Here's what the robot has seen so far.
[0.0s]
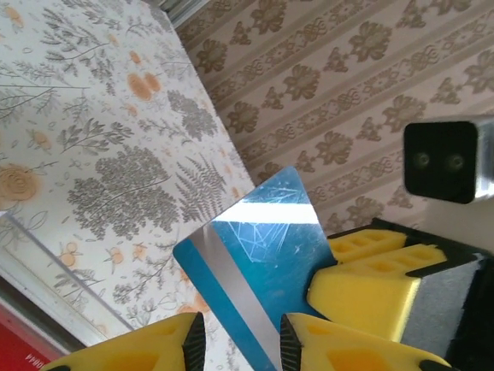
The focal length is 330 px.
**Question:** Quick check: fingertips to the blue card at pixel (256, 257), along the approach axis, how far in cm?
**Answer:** 3.4

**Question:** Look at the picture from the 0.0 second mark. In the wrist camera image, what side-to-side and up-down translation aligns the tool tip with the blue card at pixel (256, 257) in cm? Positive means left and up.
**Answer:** (-0.5, 0.1)

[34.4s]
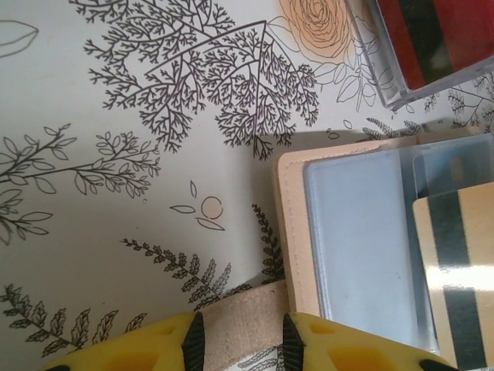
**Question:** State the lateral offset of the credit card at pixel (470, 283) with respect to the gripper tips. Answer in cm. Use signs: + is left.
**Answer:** -10.1

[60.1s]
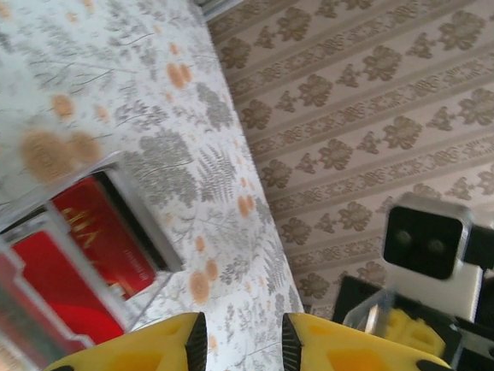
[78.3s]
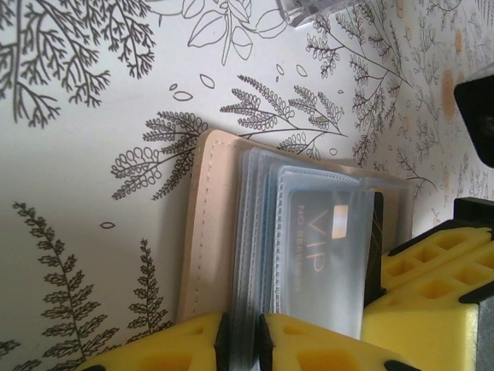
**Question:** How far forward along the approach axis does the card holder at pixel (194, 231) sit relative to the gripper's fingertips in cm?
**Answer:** 0.9

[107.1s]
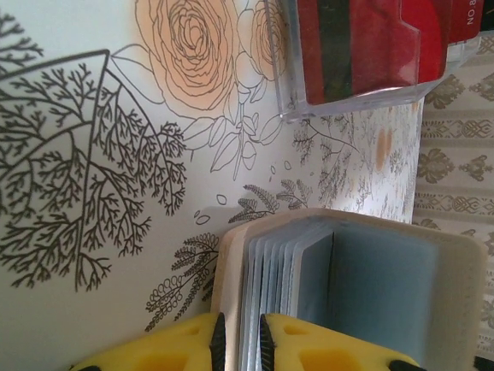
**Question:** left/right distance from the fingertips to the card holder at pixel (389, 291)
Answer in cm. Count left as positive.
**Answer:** -5.4

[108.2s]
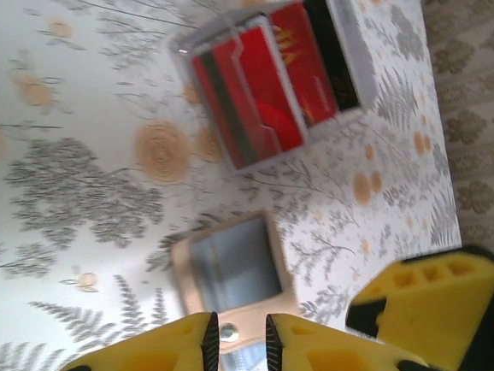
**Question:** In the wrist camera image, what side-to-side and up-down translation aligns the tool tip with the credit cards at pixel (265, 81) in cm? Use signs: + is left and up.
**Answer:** (-1.6, 4.9)

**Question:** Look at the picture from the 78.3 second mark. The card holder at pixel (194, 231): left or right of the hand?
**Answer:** left

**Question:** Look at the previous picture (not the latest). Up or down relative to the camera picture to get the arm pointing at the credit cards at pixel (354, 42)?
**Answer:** up

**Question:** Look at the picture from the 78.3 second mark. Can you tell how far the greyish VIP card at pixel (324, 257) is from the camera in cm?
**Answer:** 10.5

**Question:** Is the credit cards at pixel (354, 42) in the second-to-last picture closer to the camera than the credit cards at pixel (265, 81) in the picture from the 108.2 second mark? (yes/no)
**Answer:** yes

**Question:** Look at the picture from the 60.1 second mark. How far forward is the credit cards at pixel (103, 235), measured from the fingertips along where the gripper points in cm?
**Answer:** 11.9

